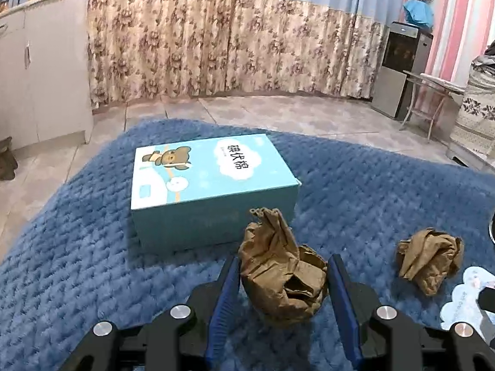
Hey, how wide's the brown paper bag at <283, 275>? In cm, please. 3.2 cm, roughly.
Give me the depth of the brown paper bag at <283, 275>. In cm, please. It's 10.5 cm away.
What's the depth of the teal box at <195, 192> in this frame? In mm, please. Maybe 156 mm.
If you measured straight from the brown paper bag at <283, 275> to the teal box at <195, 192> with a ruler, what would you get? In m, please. About 0.082 m, straight-line.
